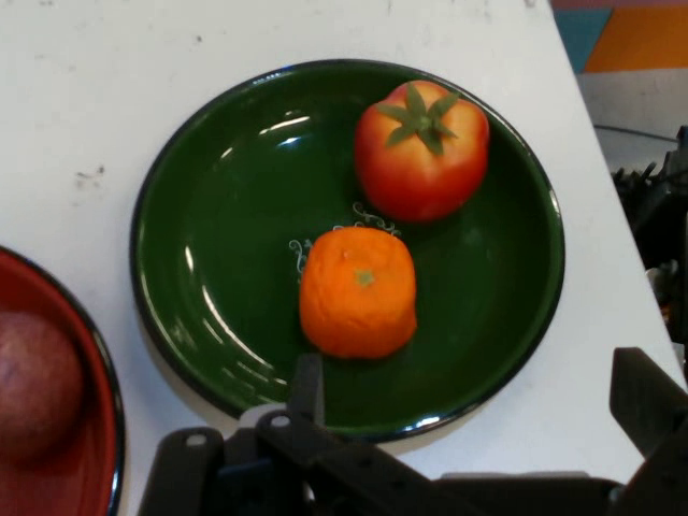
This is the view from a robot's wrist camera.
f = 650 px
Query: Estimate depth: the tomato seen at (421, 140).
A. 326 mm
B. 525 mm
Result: A
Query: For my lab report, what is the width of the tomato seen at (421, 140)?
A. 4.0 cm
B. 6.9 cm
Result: B
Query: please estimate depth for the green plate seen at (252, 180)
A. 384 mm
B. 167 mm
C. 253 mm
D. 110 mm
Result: A
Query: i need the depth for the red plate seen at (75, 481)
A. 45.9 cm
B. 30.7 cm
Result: B
